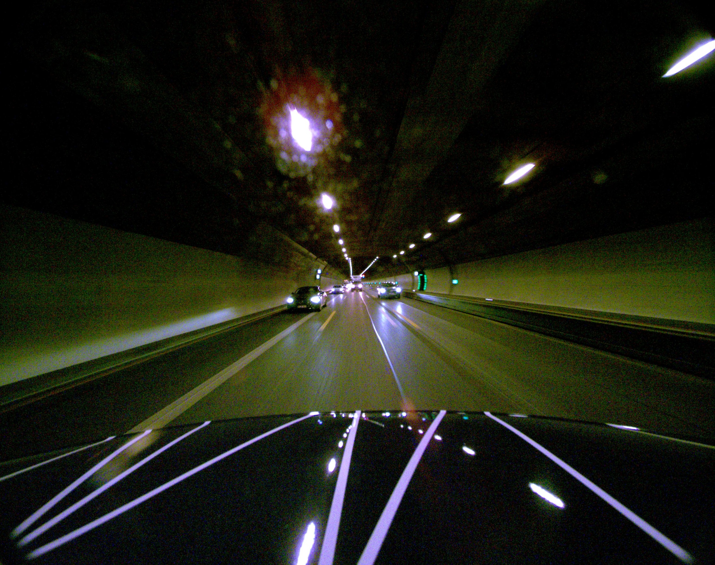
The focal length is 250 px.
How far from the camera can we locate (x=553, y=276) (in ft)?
41.2

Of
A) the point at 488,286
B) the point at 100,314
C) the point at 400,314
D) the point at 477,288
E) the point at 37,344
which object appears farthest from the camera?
the point at 477,288

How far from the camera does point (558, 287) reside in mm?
12241

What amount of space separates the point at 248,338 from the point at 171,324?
7.45 ft

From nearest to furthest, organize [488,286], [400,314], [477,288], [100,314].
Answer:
[100,314] < [400,314] < [488,286] < [477,288]

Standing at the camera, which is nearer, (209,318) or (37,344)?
(37,344)

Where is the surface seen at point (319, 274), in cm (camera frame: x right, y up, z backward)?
(-608, 162, -3881)

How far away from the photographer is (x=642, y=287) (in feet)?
28.3

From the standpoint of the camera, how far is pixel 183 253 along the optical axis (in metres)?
8.46

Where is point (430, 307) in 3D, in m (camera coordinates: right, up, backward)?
(4.58, -1.40, -16.04)

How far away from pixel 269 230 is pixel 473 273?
16.4 m

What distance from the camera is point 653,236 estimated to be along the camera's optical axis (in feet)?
26.6

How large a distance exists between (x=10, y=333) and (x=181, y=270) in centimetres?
449

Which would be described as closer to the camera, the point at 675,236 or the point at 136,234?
the point at 136,234

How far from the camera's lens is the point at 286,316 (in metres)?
13.6

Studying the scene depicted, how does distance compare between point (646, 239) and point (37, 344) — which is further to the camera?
point (646, 239)

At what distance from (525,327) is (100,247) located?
11.1 m

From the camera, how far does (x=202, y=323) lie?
30.3ft

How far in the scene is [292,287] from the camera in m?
23.0

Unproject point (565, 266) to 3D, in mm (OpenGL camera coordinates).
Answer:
(9687, 895, -11781)

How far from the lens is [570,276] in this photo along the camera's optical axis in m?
11.5

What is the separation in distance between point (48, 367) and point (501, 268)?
65.3ft

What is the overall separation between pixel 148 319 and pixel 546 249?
16.5 metres
